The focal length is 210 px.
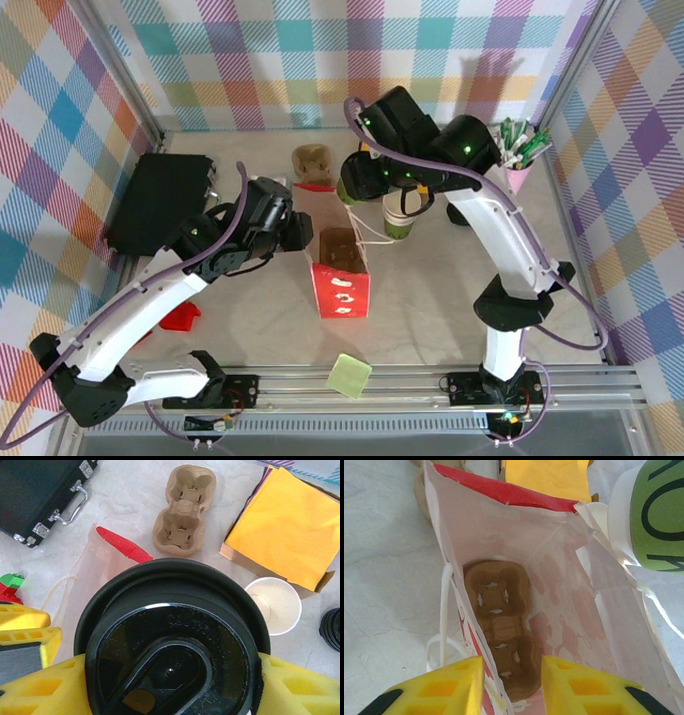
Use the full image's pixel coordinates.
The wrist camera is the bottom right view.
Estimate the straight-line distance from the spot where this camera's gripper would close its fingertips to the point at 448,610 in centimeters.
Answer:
27.0

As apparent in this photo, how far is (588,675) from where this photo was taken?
7.1 cm

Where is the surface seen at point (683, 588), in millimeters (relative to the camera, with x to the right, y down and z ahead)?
(484, 0, 578)

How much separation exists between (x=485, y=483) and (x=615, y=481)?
58.5 cm

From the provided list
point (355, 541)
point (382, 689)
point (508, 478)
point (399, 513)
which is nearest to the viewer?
point (382, 689)

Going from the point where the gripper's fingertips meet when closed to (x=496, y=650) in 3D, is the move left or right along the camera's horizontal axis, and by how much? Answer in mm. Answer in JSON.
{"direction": "left", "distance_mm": 24}

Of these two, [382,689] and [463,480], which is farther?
[382,689]

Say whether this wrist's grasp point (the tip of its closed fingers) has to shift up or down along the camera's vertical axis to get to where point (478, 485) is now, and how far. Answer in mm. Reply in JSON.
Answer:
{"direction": "up", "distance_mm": 102}

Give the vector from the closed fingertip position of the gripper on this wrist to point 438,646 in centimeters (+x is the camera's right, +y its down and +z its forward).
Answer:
(-11.4, 5.6, 23.2)

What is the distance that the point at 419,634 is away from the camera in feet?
1.051

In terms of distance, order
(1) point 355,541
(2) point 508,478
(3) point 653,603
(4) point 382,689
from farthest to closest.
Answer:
1. (3) point 653,603
2. (2) point 508,478
3. (1) point 355,541
4. (4) point 382,689

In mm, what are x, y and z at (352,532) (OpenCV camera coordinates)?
(-245, -85, 319)

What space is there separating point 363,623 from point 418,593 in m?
0.084

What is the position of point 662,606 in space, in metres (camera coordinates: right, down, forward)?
(0.387, 0.045, 0.529)

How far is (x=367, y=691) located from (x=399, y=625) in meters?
0.095

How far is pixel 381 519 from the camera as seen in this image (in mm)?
338

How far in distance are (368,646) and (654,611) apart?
603mm

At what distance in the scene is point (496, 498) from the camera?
14.1 centimetres

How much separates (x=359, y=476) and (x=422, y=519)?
0.384 feet

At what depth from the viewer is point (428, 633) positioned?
325mm

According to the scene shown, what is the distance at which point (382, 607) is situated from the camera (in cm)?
31.1

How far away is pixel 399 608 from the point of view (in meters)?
0.319

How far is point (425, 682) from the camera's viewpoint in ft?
0.223

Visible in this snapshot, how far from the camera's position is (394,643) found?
306 millimetres

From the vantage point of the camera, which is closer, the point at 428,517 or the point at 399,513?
the point at 428,517

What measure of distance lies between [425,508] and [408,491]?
0.312 ft

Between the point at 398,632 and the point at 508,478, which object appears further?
the point at 508,478
